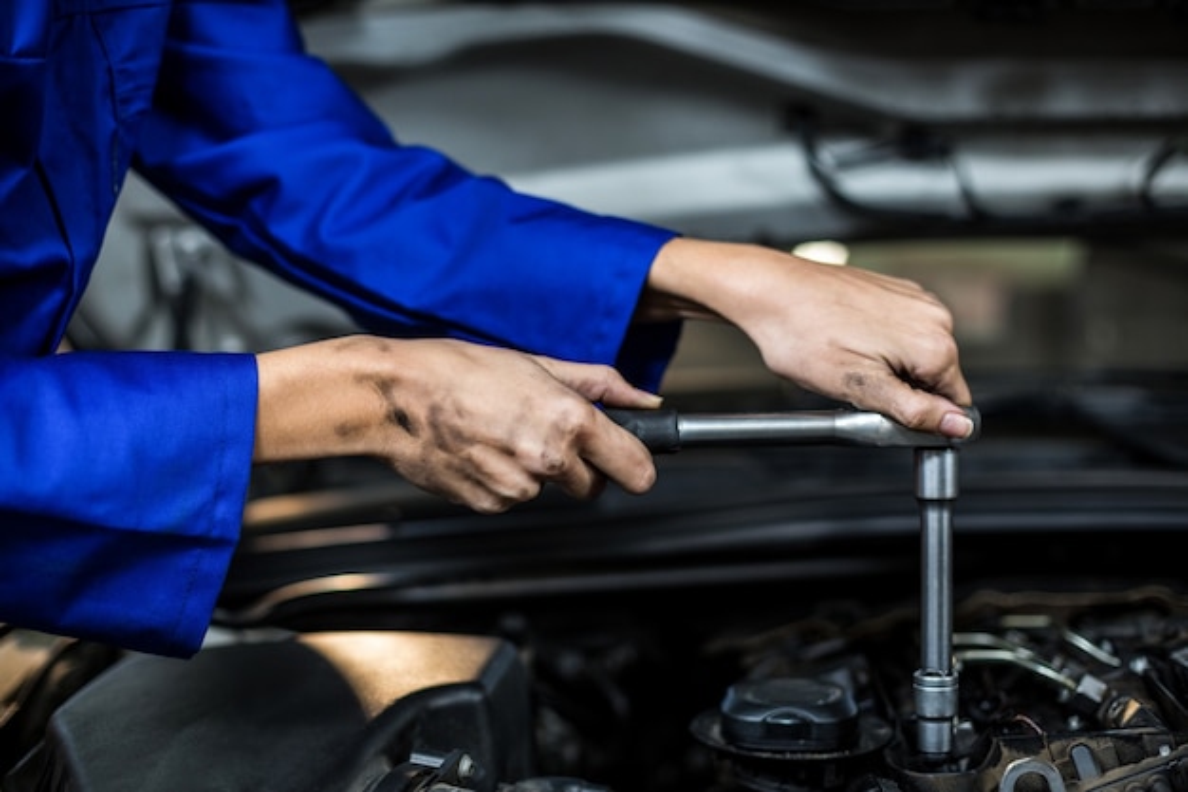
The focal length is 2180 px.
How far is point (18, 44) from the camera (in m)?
1.095
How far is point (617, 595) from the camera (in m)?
1.427
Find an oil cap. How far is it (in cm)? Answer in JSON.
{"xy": [790, 715], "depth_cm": 112.5}
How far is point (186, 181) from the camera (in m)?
1.337
